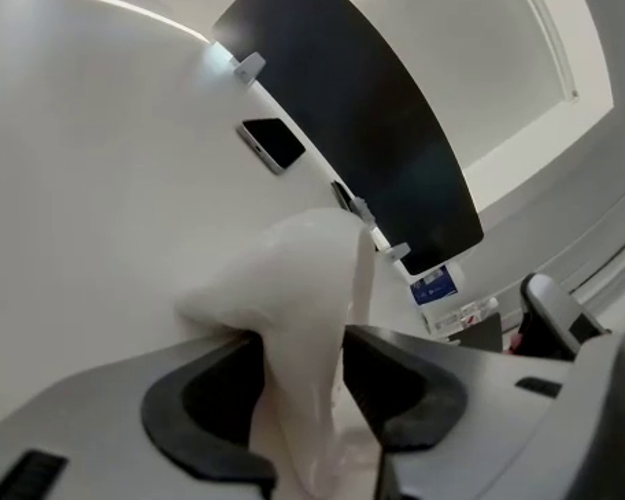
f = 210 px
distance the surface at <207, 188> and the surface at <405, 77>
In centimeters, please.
40.3cm.
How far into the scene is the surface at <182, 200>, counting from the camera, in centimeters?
10.5cm.
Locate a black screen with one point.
<373, 130>
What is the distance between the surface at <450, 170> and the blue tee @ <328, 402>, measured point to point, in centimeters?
Not in this picture.
